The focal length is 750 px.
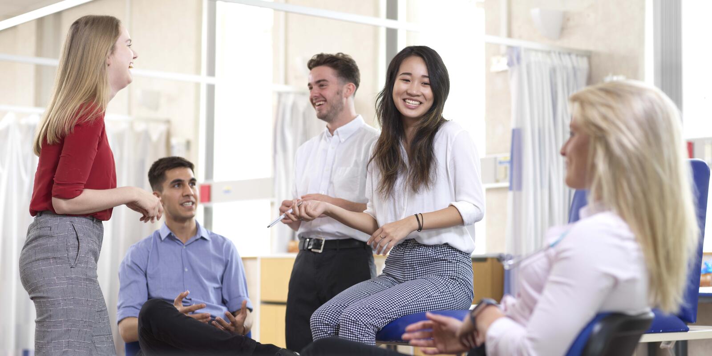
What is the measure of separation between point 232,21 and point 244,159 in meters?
1.46

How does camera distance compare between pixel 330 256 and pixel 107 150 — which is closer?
pixel 107 150

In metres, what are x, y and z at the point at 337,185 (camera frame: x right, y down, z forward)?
(-0.07, 0.03, 2.83)

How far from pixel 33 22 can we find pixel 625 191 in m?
8.27

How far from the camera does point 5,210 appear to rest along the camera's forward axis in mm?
5773

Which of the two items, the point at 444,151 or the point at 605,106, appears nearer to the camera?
the point at 605,106

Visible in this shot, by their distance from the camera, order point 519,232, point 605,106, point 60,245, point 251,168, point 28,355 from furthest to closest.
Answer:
point 251,168
point 28,355
point 519,232
point 60,245
point 605,106

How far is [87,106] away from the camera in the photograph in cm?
202

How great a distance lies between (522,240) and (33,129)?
383 cm

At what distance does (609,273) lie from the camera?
121 centimetres

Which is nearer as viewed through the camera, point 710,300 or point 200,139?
point 710,300

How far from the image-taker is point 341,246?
275cm

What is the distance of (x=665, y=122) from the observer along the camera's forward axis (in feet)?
4.19

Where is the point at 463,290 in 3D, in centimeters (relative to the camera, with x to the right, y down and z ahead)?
(31, 32, 215)

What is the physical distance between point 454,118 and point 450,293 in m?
3.86

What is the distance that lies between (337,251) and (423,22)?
11.9 ft

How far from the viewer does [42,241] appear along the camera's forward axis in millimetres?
1988

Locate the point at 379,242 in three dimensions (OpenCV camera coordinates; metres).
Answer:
(0.07, 0.18, 2.05)

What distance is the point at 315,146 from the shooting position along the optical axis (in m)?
3.06

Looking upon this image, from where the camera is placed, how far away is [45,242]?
198 cm

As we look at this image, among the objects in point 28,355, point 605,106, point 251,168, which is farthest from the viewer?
point 251,168

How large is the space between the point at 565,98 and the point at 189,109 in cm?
423

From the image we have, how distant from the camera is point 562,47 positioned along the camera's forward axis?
4.89 metres
